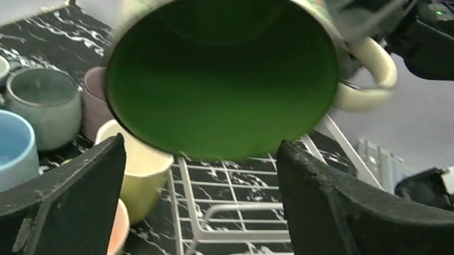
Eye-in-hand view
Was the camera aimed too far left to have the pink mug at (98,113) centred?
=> no
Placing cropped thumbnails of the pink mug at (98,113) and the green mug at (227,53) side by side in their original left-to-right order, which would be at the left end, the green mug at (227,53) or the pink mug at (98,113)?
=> the pink mug
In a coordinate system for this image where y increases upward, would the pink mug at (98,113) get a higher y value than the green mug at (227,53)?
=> no
